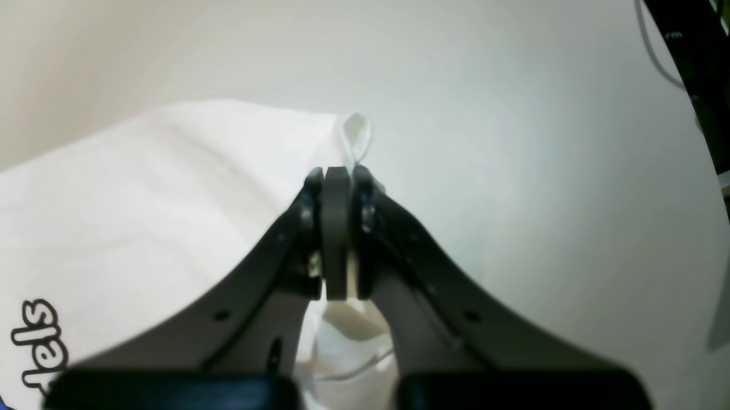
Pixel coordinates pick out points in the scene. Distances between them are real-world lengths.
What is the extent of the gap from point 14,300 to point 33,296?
0.037ft

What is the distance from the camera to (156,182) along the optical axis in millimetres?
185

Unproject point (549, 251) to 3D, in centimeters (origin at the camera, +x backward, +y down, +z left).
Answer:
(-18.6, 2.7, -10.9)

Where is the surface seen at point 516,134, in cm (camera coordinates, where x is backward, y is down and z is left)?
(-19.6, -4.5, -9.5)

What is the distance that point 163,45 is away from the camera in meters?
0.20

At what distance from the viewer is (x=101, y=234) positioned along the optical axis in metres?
0.18

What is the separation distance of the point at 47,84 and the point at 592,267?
0.35m

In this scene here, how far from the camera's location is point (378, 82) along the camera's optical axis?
19.9 cm

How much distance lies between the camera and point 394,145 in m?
0.19

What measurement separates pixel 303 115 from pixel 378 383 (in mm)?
161

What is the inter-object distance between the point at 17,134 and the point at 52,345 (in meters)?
0.13

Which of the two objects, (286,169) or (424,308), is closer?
(424,308)

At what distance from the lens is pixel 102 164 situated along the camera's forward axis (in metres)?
0.19

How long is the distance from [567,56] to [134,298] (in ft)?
1.00

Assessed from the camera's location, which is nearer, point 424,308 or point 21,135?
point 424,308

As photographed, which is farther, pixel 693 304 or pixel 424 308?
pixel 693 304

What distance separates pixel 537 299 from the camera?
18.2 cm

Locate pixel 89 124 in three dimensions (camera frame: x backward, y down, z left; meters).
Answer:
(-0.189, -0.049, 0.169)

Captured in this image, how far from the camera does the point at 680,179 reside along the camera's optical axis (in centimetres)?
19.2

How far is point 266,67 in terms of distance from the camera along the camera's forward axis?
19.8cm

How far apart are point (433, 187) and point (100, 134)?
0.20 m
